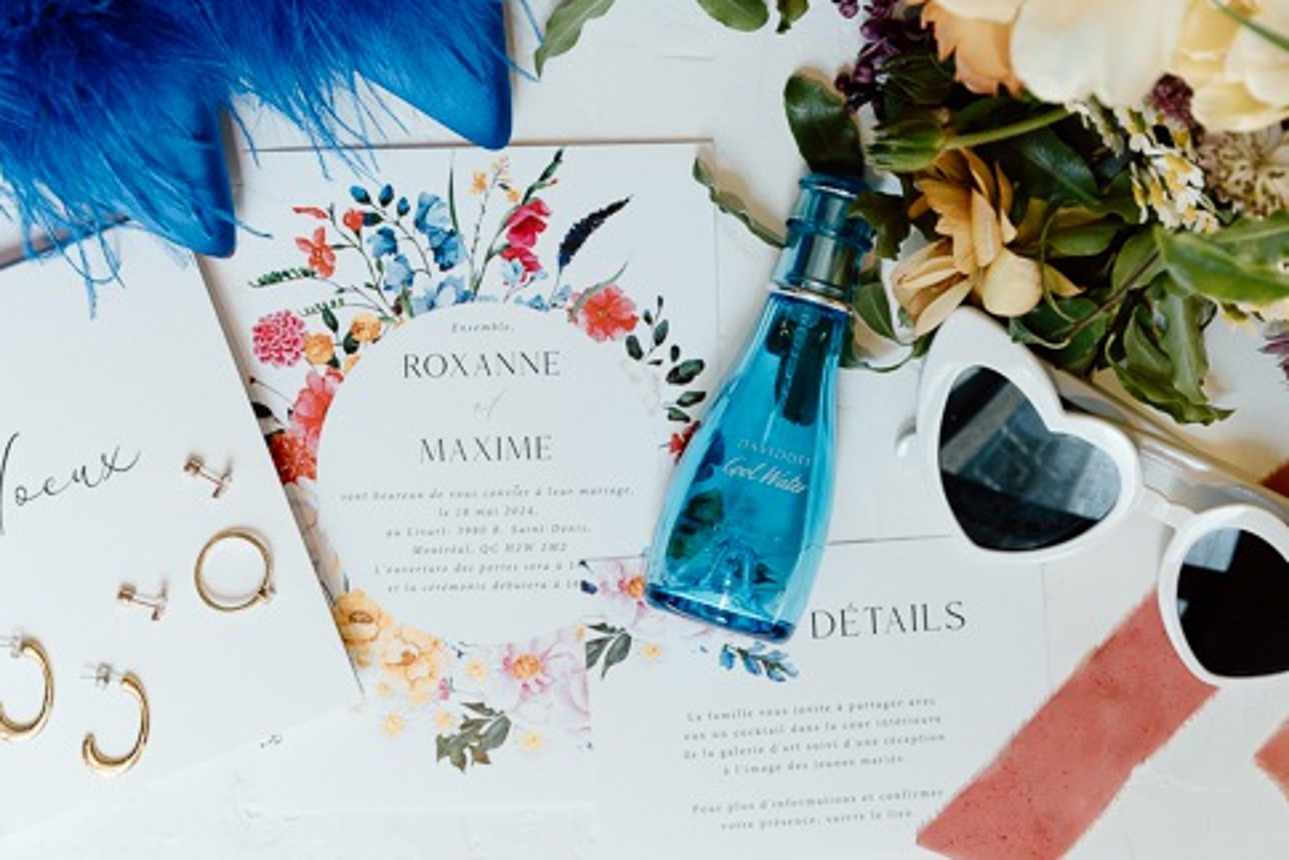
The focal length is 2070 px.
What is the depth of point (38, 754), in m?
0.54
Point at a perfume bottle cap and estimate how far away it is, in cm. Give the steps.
Location: (824, 238)
Endpoints: (816, 291), (834, 177)
Size in pixels = √((834 − 816)² + (291 − 177)²) = 115 px
Real size ≈ 2.9 cm
Depth = focal length × real size / size in pixels = 2070 × 2.9 / 115 = 52.2 cm
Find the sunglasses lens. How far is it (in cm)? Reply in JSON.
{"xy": [1266, 605], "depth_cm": 53.7}
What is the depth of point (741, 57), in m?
0.54
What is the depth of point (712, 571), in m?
0.54
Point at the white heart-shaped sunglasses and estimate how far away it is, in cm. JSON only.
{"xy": [1130, 467], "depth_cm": 52.8}
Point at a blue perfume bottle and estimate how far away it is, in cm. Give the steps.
Location: (765, 440)
Endpoints: (717, 621), (845, 179)
Size in pixels = √((845 − 717)² + (621 − 179)²) = 460 px
Real size ≈ 12.0 cm
Depth = focal length × real size / size in pixels = 2070 × 12.0 / 460 = 54.0 cm
